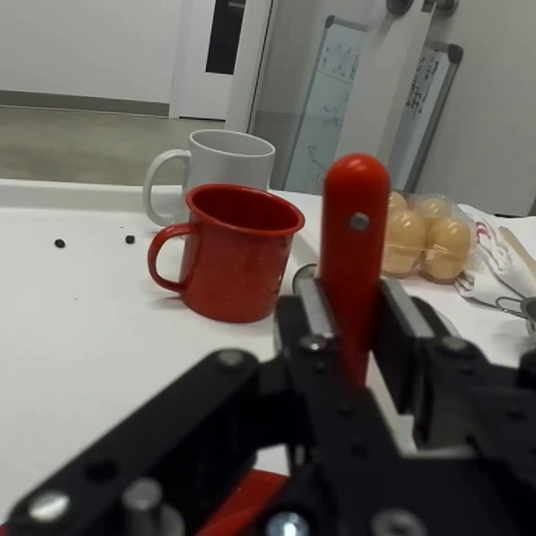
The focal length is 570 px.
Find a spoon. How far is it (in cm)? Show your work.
Position in the image: (357, 209)
Edges: (318, 266), (381, 272)
Size in the image = √((381 − 318)² + (272 − 266)²) = 63 px
True size ≈ 1.8 cm
Depth = focal length × true size / size in the image = 570 × 1.8 / 63 = 16.3 cm
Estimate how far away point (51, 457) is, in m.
0.288
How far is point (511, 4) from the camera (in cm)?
113.9
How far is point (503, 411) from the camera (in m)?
0.099
